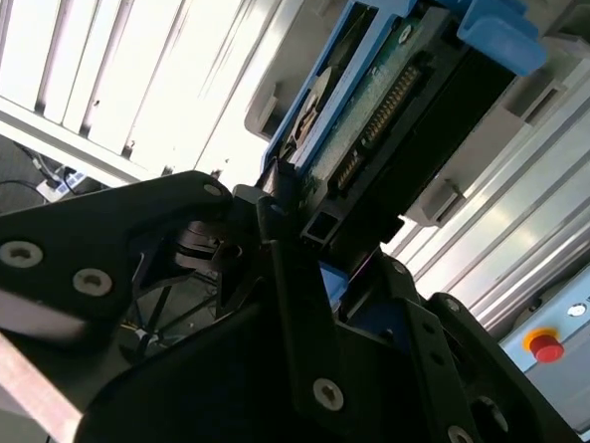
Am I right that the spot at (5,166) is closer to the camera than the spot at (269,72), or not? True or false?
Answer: False
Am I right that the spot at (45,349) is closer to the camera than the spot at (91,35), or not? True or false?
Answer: True
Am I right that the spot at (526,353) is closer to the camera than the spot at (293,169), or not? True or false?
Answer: False
